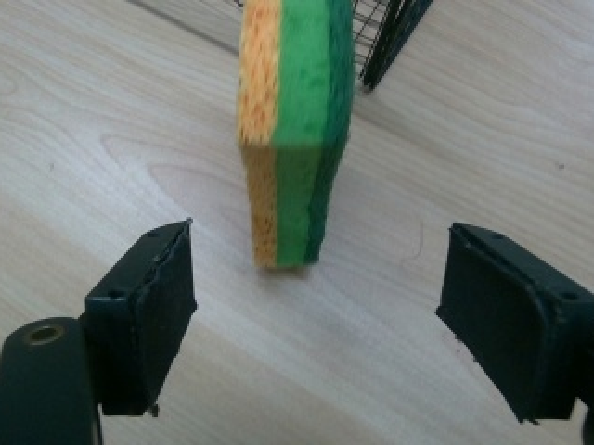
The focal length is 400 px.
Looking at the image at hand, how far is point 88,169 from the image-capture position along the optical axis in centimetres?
18.2

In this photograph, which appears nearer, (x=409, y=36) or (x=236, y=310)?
(x=236, y=310)

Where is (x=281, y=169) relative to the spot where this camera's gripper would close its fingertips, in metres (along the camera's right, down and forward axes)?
(-0.009, -0.021, -0.018)

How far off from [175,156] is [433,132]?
128 millimetres

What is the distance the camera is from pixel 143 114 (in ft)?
0.639

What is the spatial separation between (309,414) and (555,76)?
217 millimetres

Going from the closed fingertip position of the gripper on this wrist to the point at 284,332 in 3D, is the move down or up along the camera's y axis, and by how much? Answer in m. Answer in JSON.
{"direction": "down", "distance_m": 0.037}

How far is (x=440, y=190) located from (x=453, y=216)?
14 millimetres

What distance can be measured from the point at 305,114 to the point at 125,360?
0.060 meters

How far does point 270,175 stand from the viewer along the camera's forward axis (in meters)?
0.097

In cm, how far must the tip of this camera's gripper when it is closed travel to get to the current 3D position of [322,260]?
6.5

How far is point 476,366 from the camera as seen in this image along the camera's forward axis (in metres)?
0.167

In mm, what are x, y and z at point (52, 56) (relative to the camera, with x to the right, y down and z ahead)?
(-126, -86, 202)

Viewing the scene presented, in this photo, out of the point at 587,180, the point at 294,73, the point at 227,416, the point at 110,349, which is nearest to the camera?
the point at 110,349

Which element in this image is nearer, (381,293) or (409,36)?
(381,293)

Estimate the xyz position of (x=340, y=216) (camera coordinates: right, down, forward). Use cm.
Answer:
(2.0, -0.3, 18.5)

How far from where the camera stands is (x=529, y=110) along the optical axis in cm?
21.4

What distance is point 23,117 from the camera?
18.8 centimetres

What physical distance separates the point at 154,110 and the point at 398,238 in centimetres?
13.2

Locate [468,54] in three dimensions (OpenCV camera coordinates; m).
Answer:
(0.094, -0.093, 0.224)

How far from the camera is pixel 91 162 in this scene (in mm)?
184

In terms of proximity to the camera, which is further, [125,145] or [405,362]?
[125,145]

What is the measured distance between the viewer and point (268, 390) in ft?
0.514

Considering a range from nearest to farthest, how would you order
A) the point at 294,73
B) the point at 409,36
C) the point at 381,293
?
the point at 294,73
the point at 381,293
the point at 409,36

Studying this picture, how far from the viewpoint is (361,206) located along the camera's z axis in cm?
18.7

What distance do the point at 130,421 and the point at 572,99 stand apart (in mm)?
263

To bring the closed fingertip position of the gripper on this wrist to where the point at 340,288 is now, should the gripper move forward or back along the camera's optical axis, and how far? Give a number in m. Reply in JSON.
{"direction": "forward", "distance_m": 0.061}
